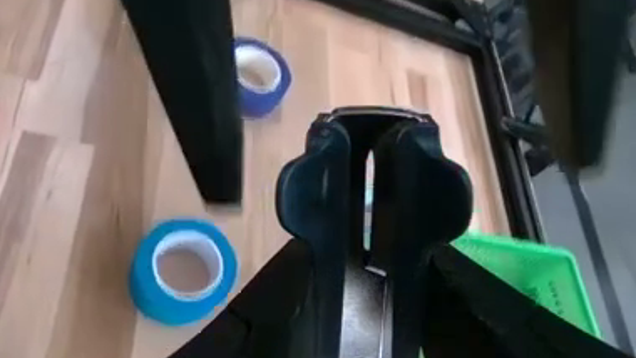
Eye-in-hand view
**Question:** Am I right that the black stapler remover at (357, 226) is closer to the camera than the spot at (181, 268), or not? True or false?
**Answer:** true

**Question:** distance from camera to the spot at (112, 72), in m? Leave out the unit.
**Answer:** 0.397

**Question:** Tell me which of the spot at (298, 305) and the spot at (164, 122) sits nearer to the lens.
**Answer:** spot at (298, 305)

